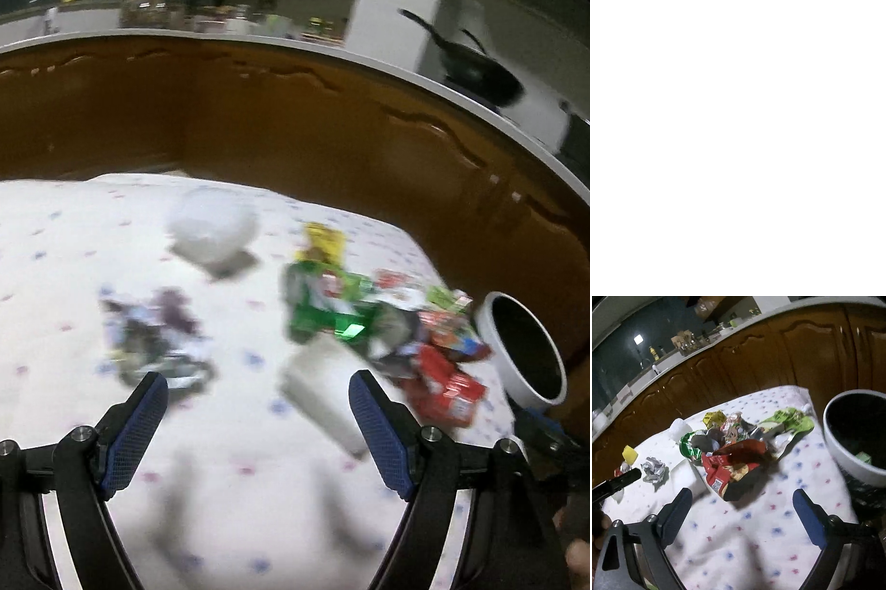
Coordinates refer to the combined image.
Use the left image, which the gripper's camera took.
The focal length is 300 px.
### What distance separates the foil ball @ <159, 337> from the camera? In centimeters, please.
Somewhere near 16.9 centimeters.

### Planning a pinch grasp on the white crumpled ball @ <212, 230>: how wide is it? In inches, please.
3.1 inches wide.

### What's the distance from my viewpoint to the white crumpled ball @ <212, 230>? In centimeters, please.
Around 24.6 centimeters.

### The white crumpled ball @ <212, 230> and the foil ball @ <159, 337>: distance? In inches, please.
They're about 4.5 inches apart.

